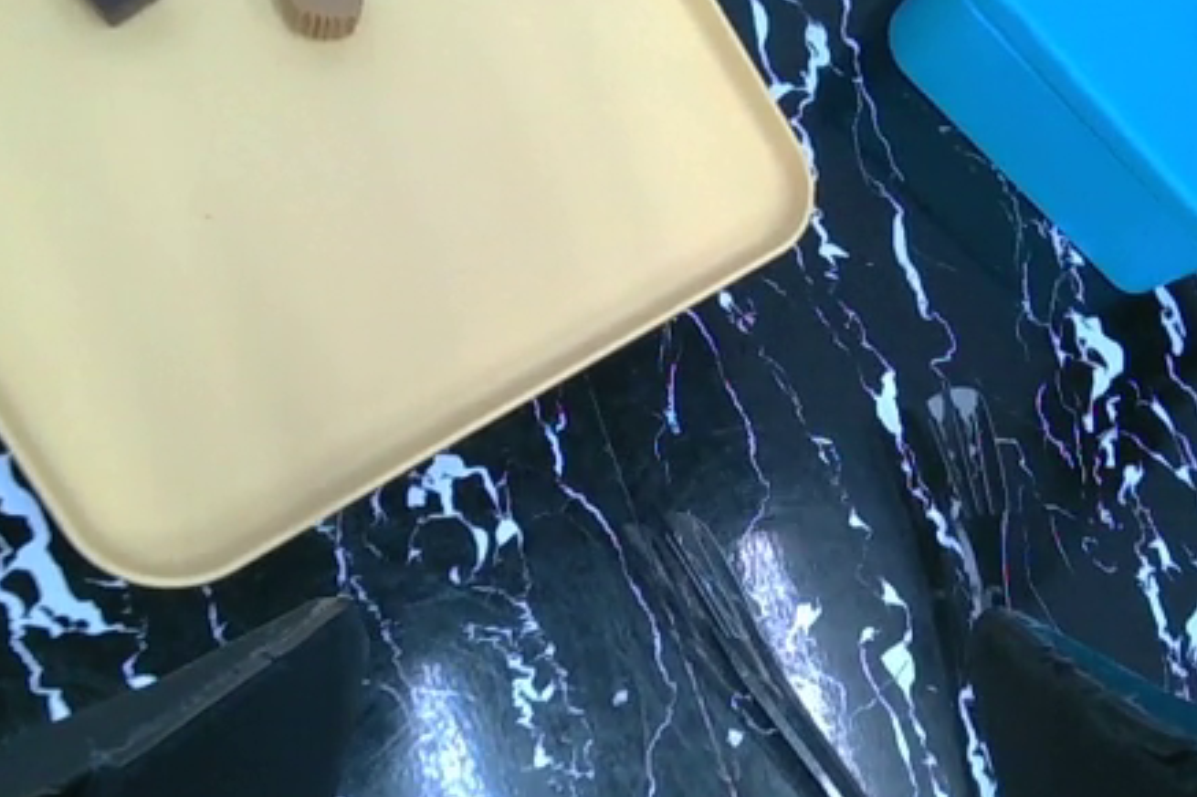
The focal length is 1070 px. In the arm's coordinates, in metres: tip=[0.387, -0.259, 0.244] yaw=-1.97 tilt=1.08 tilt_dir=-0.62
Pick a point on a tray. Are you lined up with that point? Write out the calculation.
Tray: pixel (351, 297)
Where the gripper would land if lowered straight down: (397, 660)
Error right in the picture ≈ -0.023 m
Error up in the picture ≈ 0.125 m
Picture right, in the arm's axes = (cos(yaw), sin(yaw)) = (cos(-1.97), sin(-1.97)) = (-0.389, -0.921)
Picture up, in the arm's axes = (-sin(yaw), cos(yaw)) = (0.921, -0.389)
Move = error right × picture right + error up × picture up = -0.023 × (-0.389, -0.921) + 0.125 × (0.921, -0.389) = (0.124, -0.027) m
Target = tip + move = (0.387, -0.259) + (0.124, -0.027) = (0.511, -0.286) m
Length of the move = √(0.124² + (-0.027)²) = 0.127 m
Lined up (within 0.02 m)? 0.127 ≥ 0.02, so no
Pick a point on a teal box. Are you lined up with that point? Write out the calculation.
Teal box: pixel (1088, 53)
Where the gripper would land if lowered straight down: (397, 660)
Error right in the picture ≈ 0.252 m
Error up in the picture ≈ 0.252 m
Picture right, in the arm's axes = (cos(yaw), sin(yaw)) = (cos(-1.97), sin(-1.97)) = (-0.389, -0.921)
Picture up, in the arm's axes = (-sin(yaw), cos(yaw)) = (0.921, -0.389)
Move = error right × picture right + error up × picture up = 0.252 × (-0.389, -0.921) + 0.252 × (0.921, -0.389) = (0.134, -0.330) m
Target = tip + move = (0.387, -0.259) + (0.134, -0.330) = (0.521, -0.589) m
Length of the move = √(0.134² + (-0.330)²) = 0.356 m
Lined up (within 0.02 m)? 0.356 ≥ 0.02, so no
